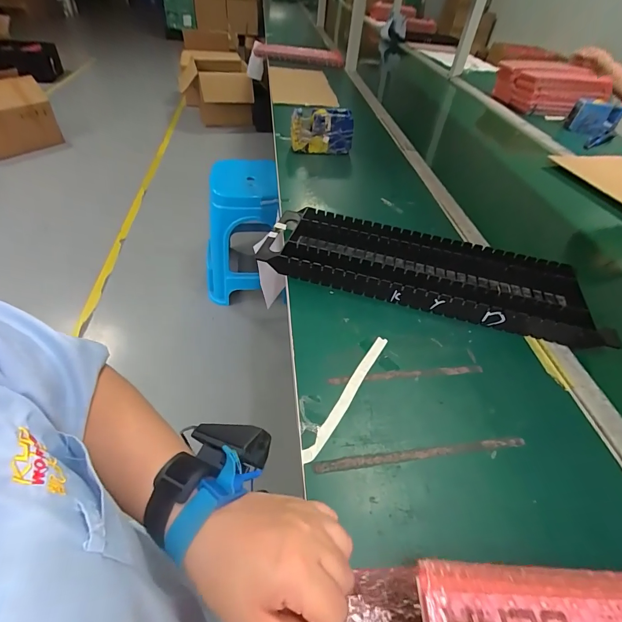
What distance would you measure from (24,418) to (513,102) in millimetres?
1411

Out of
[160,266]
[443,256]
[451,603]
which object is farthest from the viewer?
[160,266]

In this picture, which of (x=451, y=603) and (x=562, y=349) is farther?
(x=562, y=349)

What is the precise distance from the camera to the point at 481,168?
1450 millimetres

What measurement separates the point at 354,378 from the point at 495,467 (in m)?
0.153

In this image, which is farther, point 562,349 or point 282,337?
point 282,337

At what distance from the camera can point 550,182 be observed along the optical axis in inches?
53.81

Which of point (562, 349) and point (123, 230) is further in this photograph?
point (123, 230)

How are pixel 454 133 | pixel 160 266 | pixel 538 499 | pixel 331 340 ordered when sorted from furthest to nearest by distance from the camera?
1. pixel 160 266
2. pixel 454 133
3. pixel 331 340
4. pixel 538 499

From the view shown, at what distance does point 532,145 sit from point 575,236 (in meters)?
0.404

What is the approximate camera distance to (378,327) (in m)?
0.421

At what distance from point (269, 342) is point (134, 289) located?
68.4cm

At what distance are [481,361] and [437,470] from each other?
0.149m

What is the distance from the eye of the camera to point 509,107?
3.693 ft

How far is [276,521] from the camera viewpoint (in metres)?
0.229

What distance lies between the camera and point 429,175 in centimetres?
73.2

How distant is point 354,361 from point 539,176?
1411 mm

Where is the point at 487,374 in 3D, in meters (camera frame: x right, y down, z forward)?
(0.199, 0.072, 0.390)

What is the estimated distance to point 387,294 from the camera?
17.97 inches

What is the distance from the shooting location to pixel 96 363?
312mm

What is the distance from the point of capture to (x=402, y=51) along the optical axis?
187.1 centimetres

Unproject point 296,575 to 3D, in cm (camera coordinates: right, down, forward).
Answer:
(-0.9, 15.5, 20.3)

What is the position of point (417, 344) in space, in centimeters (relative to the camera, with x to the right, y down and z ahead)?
(12.7, 4.0, 41.1)
